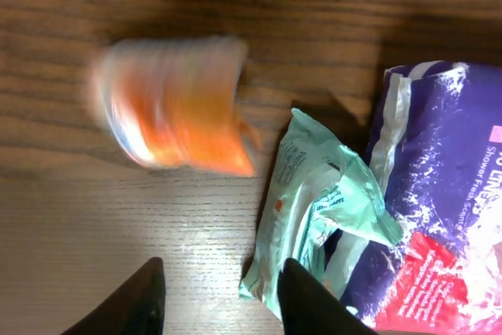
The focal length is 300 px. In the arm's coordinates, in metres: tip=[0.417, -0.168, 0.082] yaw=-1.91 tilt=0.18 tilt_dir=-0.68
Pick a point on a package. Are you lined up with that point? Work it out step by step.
Package: at (197, 124)
Spot straight below the gripper: (209, 183)
Gap right in the picture ≈ -0.006 m
Gap up in the picture ≈ 0.038 m
Picture right, in the arm's axes = (cos(yaw), sin(yaw)) = (cos(-1.91), sin(-1.91)) = (-0.333, -0.943)
Picture up, in the arm's axes = (-sin(yaw), cos(yaw)) = (0.943, -0.333)
Move = gap right * picture right + gap up * picture up = -0.006 * (-0.333, -0.943) + 0.038 * (0.943, -0.333) = (0.038, -0.007) m
New position = tip + move = (0.417, -0.168) + (0.038, -0.007) = (0.455, -0.175) m
Distance to move = sqrt(0.038^2 + (-0.007)^2) = 0.039 m
Lined up (within 0.02 m)? 0.039 >= 0.02, so no
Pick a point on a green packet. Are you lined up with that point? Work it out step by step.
Green packet: at (323, 194)
Spot straight below the gripper: (209, 183)
Gap right in the picture ≈ 0.049 m
Gap up in the picture ≈ 0.012 m, ignoring height (the point only appears below the landing spot because of the viewpoint)
Picture right, in the arm's axes = (cos(yaw), sin(yaw)) = (cos(-1.91), sin(-1.91)) = (-0.333, -0.943)
Picture up, in the arm's axes = (-sin(yaw), cos(yaw)) = (0.943, -0.333)
Move = gap right * picture right + gap up * picture up = 0.049 * (-0.333, -0.943) + 0.012 * (0.943, -0.333) = (-0.005, -0.050) m
New position = tip + move = (0.417, -0.168) + (-0.005, -0.050) = (0.412, -0.218) m
Distance to move = sqrt((-0.005)^2 + (-0.050)^2) = 0.050 m
Lined up (within 0.02 m)? 0.050 >= 0.02, so no
